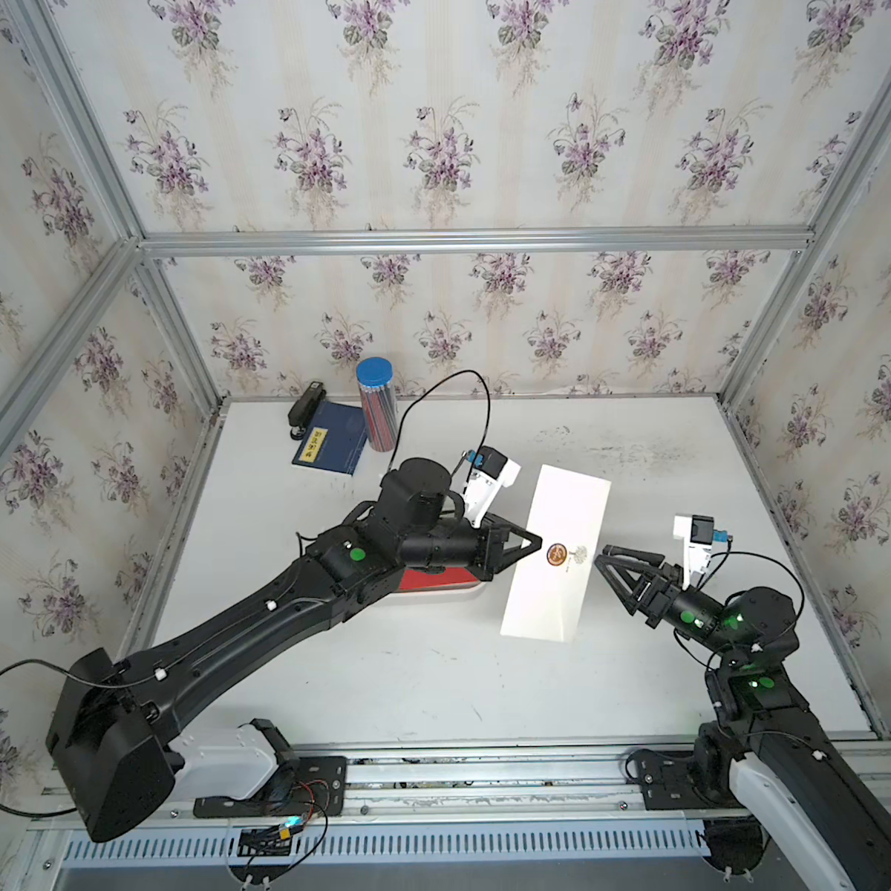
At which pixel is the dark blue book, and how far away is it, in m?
(336, 434), 1.154 m
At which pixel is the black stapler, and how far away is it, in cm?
(302, 410), 114.6 cm
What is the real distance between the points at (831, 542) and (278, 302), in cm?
112.9
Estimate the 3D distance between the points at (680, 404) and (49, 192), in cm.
123.2
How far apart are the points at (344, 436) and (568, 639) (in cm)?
65.0
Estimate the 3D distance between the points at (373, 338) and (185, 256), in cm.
38.1
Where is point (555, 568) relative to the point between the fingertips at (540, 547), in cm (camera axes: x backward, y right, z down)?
-1.7, 2.2, 3.0
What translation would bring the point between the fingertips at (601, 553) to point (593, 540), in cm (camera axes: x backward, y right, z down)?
2.9, -1.8, -2.3
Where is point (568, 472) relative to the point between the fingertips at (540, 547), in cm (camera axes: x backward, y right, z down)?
-1.4, 3.7, -9.3
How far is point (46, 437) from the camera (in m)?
0.772
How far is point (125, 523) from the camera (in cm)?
96.6
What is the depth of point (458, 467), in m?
0.630
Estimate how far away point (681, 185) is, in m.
0.933
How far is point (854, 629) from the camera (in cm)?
91.5
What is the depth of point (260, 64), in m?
0.787
